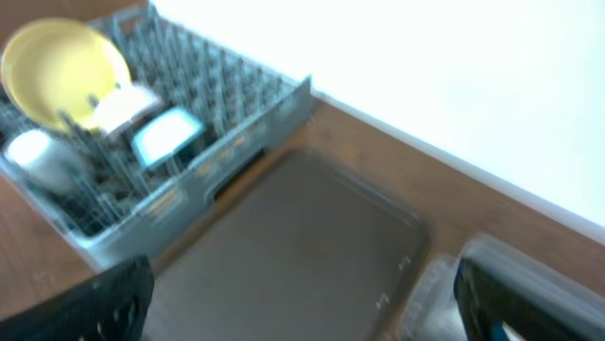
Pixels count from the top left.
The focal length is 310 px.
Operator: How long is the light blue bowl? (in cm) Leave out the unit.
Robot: 10.5
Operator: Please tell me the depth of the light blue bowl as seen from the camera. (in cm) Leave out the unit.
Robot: 45.6
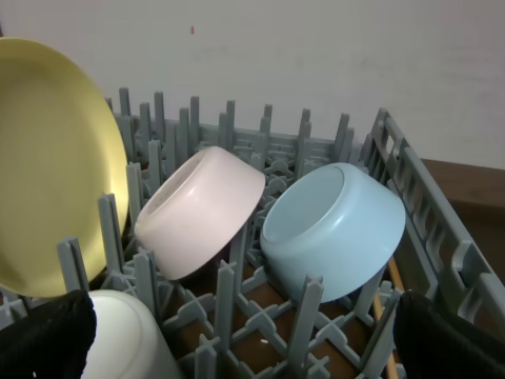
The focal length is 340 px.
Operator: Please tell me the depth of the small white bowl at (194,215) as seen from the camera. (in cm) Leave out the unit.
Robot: 23.7
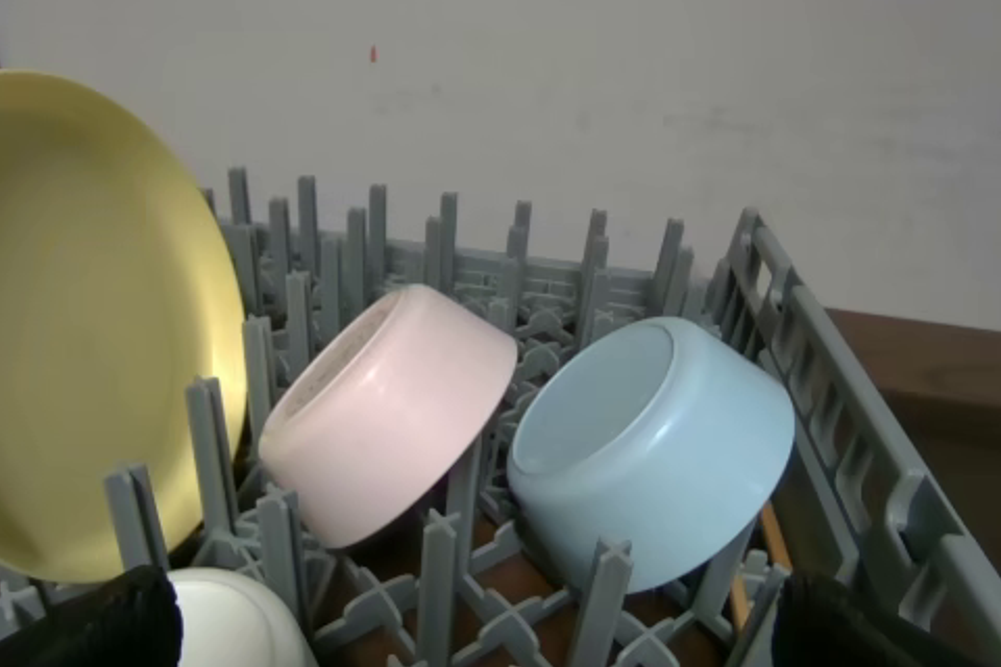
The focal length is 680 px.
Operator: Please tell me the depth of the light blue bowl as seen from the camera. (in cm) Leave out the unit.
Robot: 22.7
